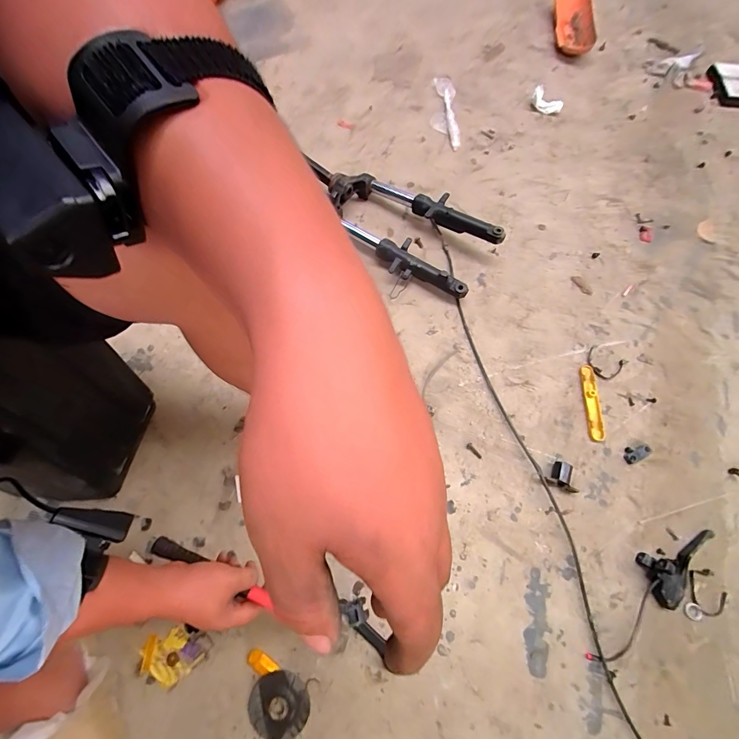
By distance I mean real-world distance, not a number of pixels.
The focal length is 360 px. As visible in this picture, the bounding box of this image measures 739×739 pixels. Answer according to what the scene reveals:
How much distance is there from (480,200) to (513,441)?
58.7 cm

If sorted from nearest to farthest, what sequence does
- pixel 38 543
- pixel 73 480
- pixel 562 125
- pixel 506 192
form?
pixel 38 543 → pixel 73 480 → pixel 506 192 → pixel 562 125

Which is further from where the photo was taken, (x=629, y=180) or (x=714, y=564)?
(x=629, y=180)

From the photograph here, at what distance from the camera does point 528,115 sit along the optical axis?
978 millimetres

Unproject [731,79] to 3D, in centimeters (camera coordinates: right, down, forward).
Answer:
(107.9, -86.4, 107.7)

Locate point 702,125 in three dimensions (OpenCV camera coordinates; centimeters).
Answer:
(94.0, -68.9, 102.2)

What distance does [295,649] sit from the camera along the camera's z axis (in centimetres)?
57.3

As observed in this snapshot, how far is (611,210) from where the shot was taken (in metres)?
0.899

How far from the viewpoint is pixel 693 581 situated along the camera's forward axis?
1.991 feet

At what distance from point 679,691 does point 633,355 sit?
566 mm

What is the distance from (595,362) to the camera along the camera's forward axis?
0.750 m

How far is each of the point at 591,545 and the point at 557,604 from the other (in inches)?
4.55

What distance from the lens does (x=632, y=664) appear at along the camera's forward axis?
56.3cm

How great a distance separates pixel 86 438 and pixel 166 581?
0.272 m

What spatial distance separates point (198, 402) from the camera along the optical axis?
71.2cm

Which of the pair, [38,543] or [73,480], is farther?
[73,480]

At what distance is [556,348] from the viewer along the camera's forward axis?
76.0 centimetres

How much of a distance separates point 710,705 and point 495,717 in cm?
32.8

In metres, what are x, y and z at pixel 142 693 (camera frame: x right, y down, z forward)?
(-0.351, 0.501, 0.558)

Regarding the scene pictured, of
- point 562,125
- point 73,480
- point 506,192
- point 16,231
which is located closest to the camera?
point 16,231

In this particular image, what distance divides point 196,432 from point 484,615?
0.595m

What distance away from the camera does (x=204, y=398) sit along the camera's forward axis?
2.342ft

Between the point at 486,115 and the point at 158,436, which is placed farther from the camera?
the point at 486,115
